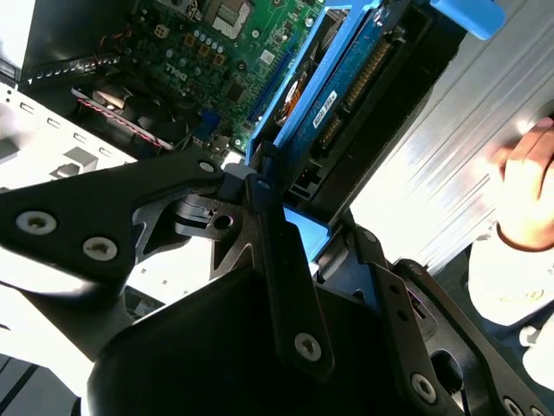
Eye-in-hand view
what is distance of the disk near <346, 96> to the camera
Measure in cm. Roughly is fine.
12 cm
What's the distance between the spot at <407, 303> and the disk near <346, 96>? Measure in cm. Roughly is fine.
7 cm
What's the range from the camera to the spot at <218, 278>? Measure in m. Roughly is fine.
0.08 m
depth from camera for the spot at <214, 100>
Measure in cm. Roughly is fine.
41 cm
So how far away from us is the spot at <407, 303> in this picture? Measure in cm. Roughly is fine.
9 cm
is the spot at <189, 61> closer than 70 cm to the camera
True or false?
True
